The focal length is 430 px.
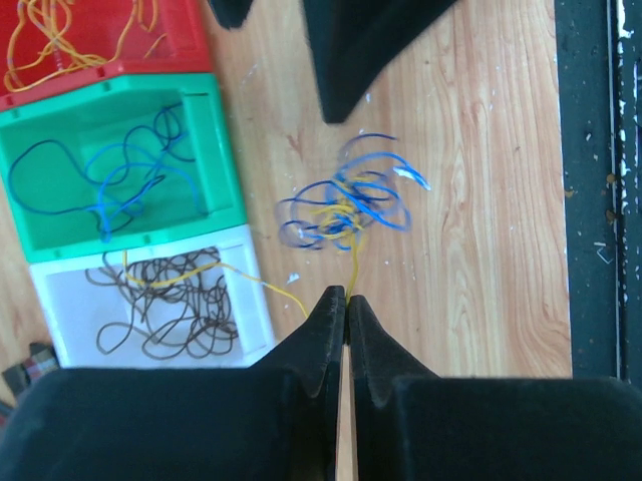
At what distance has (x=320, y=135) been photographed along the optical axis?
357mm

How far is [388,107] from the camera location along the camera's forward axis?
1.102 ft

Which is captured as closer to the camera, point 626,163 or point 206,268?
point 626,163

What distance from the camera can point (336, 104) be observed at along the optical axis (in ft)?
0.497

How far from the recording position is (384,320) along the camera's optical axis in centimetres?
37.3

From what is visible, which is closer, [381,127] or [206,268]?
[381,127]

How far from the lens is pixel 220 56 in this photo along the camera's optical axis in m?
0.369

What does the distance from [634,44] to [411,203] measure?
0.186 m

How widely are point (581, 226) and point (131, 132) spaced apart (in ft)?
1.292

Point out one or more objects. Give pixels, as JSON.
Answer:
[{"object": "cables", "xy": [347, 205]}]

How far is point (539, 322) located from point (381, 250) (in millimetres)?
139

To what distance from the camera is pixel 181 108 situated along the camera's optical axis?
384mm

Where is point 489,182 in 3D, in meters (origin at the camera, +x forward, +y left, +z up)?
(0.324, -0.129, 0.044)

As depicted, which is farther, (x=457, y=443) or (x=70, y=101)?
(x=70, y=101)

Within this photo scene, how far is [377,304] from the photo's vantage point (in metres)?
0.372

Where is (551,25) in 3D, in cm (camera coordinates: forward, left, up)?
(29.1, -16.1, 15.0)

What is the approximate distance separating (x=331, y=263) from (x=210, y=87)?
171mm

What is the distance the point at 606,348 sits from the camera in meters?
0.329
